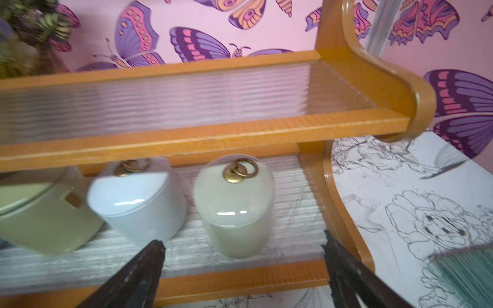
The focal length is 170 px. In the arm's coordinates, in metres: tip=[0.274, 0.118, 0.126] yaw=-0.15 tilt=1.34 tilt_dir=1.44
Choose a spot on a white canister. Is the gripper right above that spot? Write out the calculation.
White canister: pixel (233, 187)
Where the gripper would land: (253, 300)
Offset right in the image: about -0.010 m
Offset up in the image: about 0.055 m
Image right, in the arm's axes = (cos(yaw), sin(yaw)) = (cos(-0.15), sin(-0.15)) = (0.989, -0.149)
Image up, in the arm's axes = (-sin(yaw), cos(yaw)) = (0.149, 0.989)
Move = offset right * image right + offset up * image up = -0.010 * (0.989, -0.149) + 0.055 * (0.149, 0.989) = (-0.002, 0.056) m
New position = tip + move = (0.274, 0.118) + (-0.002, 0.056) = (0.272, 0.174) m
Distance to move = sqrt((-0.002)^2 + 0.056^2) = 0.056 m
Lined up (within 0.02 m)? 0.056 >= 0.02, so no
